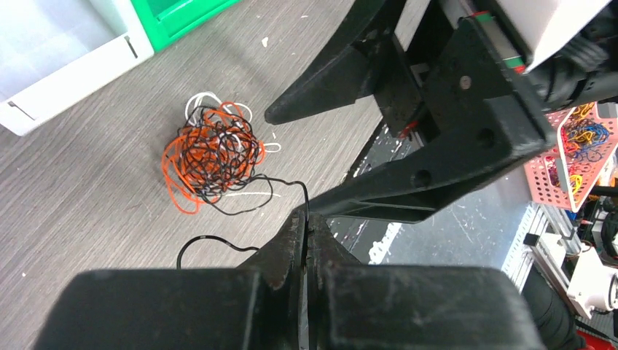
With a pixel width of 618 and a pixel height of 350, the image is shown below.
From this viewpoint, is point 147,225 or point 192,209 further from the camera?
point 192,209

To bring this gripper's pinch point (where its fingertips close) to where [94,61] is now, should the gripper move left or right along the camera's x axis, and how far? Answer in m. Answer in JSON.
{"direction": "left", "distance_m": 0.163}

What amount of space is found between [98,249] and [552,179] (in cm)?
80.4

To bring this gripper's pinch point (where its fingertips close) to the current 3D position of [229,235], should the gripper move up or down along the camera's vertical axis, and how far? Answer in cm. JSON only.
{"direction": "down", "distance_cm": 4.8}

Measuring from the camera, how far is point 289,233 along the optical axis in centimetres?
10.9

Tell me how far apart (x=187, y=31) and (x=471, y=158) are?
0.889 ft

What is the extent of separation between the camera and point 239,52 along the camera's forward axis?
343 mm

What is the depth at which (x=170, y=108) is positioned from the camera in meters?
0.311

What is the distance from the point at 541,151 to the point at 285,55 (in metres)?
0.318

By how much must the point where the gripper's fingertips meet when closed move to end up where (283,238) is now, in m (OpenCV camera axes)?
(-0.006, 0.002, -0.045)

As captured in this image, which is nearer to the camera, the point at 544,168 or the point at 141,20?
the point at 141,20

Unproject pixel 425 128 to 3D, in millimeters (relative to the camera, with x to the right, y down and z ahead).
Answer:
(71, -29, 191)

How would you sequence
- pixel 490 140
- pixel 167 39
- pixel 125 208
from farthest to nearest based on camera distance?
pixel 125 208
pixel 167 39
pixel 490 140

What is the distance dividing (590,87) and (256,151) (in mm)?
273

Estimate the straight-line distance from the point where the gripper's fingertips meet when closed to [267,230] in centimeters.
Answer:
23.8

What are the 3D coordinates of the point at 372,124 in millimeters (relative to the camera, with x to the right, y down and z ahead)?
(92, -76, 454)

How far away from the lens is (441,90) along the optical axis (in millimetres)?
147

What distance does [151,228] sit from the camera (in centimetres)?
31.1

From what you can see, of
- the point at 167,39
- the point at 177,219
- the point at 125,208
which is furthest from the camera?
the point at 177,219

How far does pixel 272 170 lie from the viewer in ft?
1.234

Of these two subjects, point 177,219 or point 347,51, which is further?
point 177,219

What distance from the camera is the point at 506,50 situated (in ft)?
0.385

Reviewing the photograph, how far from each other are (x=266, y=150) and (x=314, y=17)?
0.580 ft

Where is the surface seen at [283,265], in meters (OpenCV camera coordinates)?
(-0.006, 0.023, 0.081)

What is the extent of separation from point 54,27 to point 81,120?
3.02 inches

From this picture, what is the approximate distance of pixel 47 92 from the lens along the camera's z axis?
229 mm

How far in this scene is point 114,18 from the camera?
24.8cm
